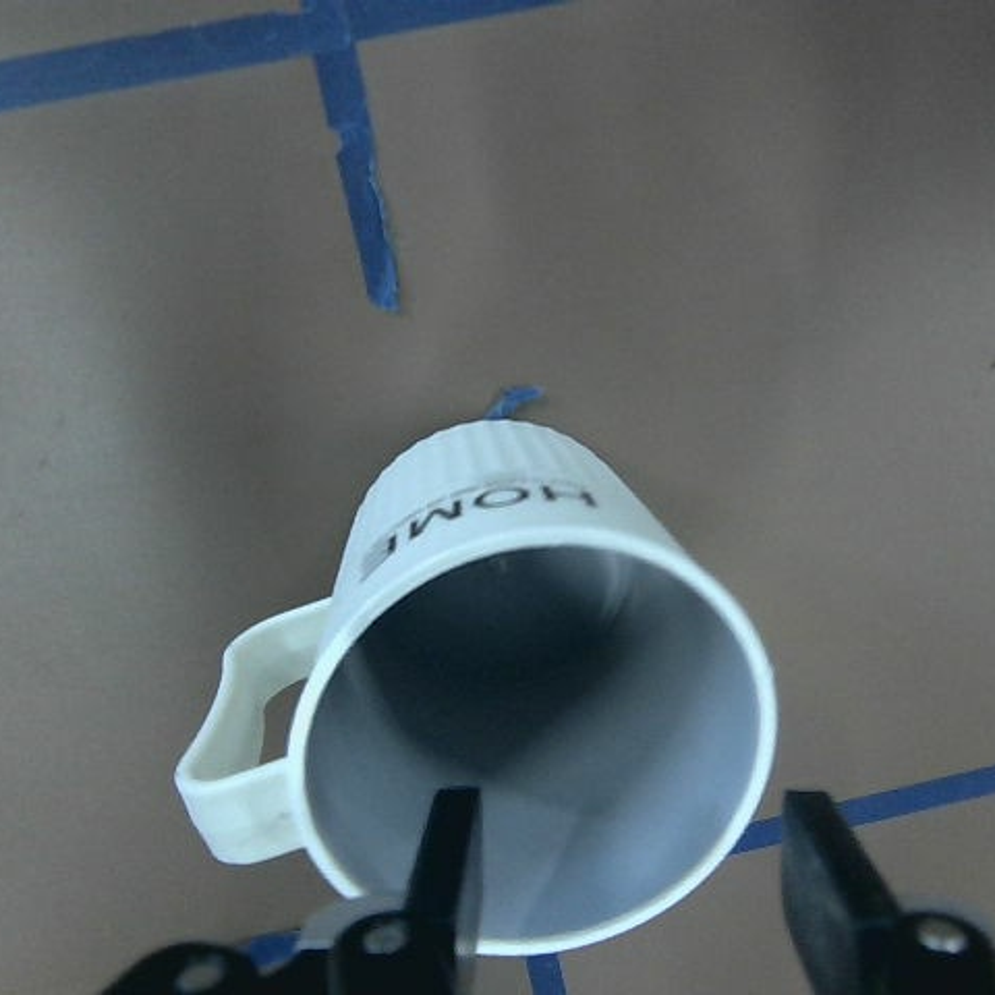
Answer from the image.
The lateral correction needed for the cup is to the left.
The axial distance from the jaws to the cup is 98mm.
